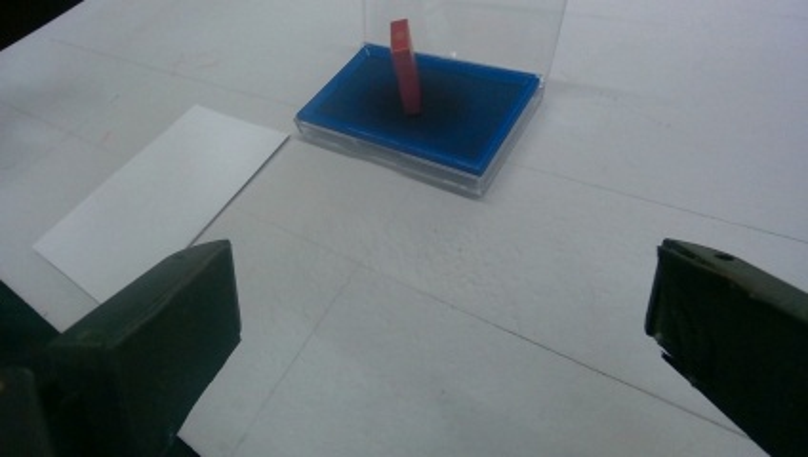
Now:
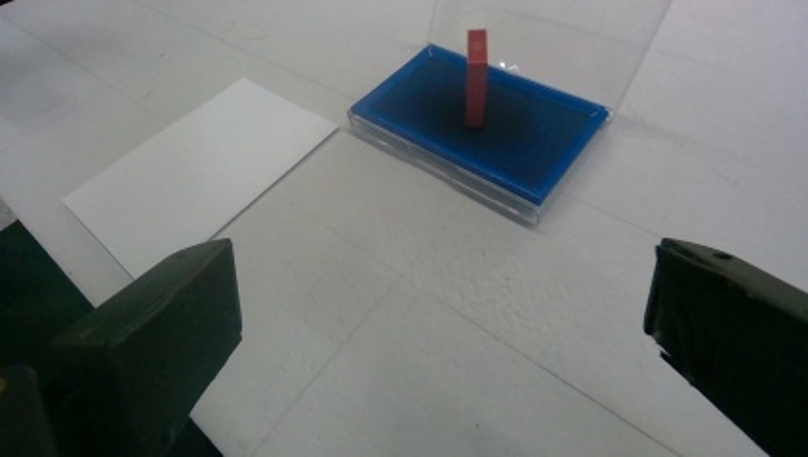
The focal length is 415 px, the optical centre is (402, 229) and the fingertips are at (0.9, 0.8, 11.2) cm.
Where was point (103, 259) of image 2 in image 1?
[75, 295]
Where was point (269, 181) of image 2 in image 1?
[227, 197]
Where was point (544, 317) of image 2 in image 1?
[497, 280]
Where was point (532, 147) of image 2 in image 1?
[470, 123]
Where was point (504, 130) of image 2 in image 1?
[441, 111]
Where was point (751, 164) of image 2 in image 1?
[683, 107]
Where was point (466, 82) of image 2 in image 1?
[395, 72]
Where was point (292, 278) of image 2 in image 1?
[256, 284]
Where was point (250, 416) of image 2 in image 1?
[228, 418]
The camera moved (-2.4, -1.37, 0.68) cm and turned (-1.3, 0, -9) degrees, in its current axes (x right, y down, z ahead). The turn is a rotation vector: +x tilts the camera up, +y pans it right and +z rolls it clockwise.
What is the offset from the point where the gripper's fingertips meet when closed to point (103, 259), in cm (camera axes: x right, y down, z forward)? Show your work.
In image 1: (75, 295)
Lens distortion: small
Corrected for the turn = (75, 295) rotated by (1.3, 0, 9) degrees = (70, 234)
Disparity in x = 70 − 103 = -33 px
Pixels from centre = 70 − 402 = -332 px
Depth = (focal length × move right − pixels from centre × move ahead) / disparity = (415 × (-2.4) − (-332) × 0.68) / (-33) = (-996 − (-225.76)) / (-33) = -770.24 / (-33) = 23.3 cm
Right of the camera = (x − centre x) × depth / focal length = (103 − 402) × 23.3 / 415 = -16.8 cm
Down from the camera = (y − centre y) × depth / focal length = (259 − 229) × 23.3 / 415 = 1.7 cm
Offset = (right, down, depth) − fingertips = (-16.8, 1.7, 23.3) − (0.9, 0.8, 11.2) = (-17.7, 0.9, 12.1) cm
Between the fingers? no
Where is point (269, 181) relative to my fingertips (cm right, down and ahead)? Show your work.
In image 1: (227, 197)
Lens distortion: small
Corrected for the turn = (227, 197) rotated by (1.3, 0, 9) degrees = (234, 160)
Disparity in x = 234 − 269 = -35 px
Pixels from centre = 234 − 402 = -168 px
Depth = (focal length × move right − pixels from centre × move ahead) / disparity = (415 × (-2.4) − (-168) × 0.68) / (-35) = (-996 − (-114.24)) / (-35) = -881.76 / (-35) = 25.2 cm
Right of the camera = (x − centre x) × depth / focal length = (269 − 402) × 25.2 / 415 = -8.1 cm
Down from the camera = (y − centre y) × depth / focal length = (181 − 229) × 25.2 / 415 = -2.9 cm
Offset = (right, down, depth) − fingertips = (-8.1, -2.9, 25.2) − (0.9, 0.8, 11.2) = (-9.0, -3.7, 14.0) cm
Between the fingers? no
